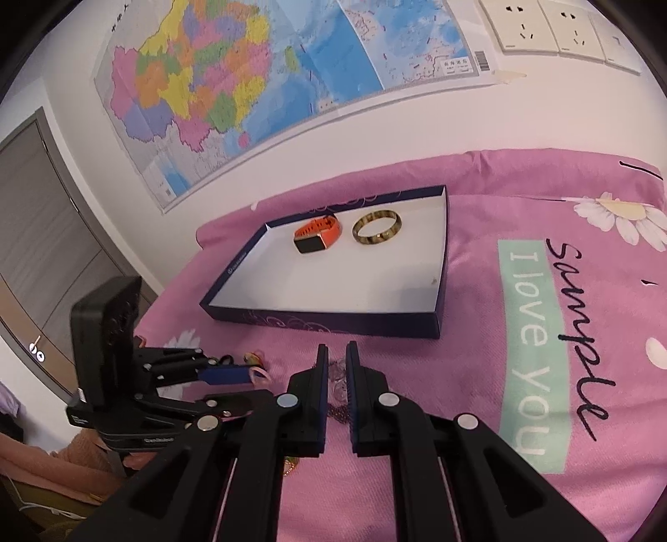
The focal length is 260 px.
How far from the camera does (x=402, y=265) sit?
0.243 meters

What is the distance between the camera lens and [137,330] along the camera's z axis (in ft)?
1.468

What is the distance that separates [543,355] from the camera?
0.404 feet

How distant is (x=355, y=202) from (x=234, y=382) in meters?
0.260

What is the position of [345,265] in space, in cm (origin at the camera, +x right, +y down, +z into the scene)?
(1.2, -2.6, 28.2)

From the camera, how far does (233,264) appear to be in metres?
0.364

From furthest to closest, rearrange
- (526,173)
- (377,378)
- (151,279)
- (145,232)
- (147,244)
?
(151,279)
(147,244)
(145,232)
(526,173)
(377,378)

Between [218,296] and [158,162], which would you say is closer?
[218,296]

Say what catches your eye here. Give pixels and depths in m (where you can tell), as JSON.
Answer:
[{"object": "grey door", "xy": [33, 229]}, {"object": "map", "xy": [250, 84], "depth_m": 0.309}]

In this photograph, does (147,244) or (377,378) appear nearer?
(377,378)

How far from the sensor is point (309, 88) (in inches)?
11.69

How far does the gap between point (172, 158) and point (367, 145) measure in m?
0.508

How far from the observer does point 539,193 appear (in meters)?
0.245

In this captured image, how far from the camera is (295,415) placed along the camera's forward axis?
71 mm

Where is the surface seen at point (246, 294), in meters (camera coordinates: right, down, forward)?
(-0.120, 0.008, 0.332)

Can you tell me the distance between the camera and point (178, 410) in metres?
0.128

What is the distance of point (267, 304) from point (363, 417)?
0.242 m

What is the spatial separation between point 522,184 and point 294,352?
13.81 inches
